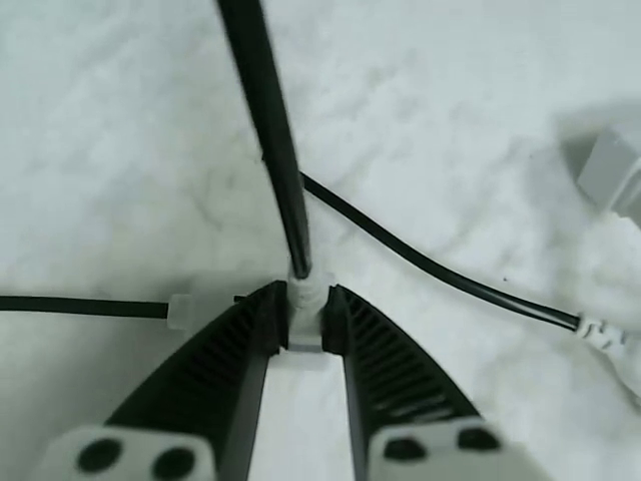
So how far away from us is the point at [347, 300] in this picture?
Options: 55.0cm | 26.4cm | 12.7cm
12.7cm
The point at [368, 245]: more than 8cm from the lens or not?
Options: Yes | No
Yes
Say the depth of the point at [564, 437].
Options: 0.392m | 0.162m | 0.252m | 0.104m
0.162m
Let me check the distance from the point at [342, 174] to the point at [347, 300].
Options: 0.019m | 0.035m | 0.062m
0.062m
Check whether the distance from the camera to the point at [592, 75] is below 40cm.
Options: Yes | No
Yes
